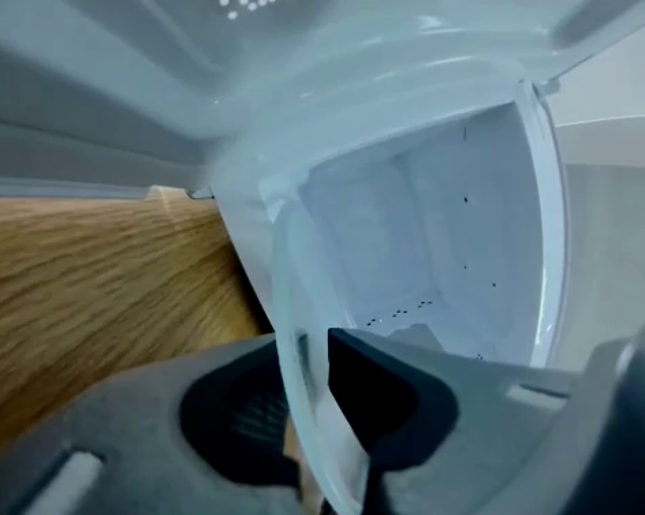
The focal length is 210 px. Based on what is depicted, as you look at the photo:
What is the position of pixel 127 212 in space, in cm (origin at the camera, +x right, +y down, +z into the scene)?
(-8.5, -1.7, 6.7)

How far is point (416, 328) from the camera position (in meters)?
0.330

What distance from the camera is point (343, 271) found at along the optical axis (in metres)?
0.390

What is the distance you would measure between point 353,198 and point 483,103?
10.52 inches

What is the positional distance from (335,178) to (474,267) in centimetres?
25.2

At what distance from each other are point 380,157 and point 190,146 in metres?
0.311

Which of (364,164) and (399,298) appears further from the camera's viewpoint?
(399,298)

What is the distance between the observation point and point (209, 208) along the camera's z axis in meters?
0.131

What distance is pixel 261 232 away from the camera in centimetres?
11.4

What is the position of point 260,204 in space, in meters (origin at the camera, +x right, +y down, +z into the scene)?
(-0.035, -0.030, 0.109)

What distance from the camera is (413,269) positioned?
0.377 metres

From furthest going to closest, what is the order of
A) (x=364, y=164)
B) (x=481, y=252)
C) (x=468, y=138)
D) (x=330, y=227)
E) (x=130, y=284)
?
(x=330, y=227) → (x=364, y=164) → (x=481, y=252) → (x=468, y=138) → (x=130, y=284)

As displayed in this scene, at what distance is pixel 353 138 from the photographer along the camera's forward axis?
90 mm

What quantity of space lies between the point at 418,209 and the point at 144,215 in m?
0.370

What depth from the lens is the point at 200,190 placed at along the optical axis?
9.3cm

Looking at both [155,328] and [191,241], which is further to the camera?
[191,241]

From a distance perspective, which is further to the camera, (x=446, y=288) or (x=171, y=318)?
(x=446, y=288)

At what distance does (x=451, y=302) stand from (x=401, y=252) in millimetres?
128

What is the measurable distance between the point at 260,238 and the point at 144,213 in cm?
6.2

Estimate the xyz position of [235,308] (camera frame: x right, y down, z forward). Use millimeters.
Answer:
(-57, 34, 130)

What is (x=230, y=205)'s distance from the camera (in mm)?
106

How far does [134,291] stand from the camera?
0.065 meters

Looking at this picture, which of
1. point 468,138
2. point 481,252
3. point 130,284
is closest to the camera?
point 130,284
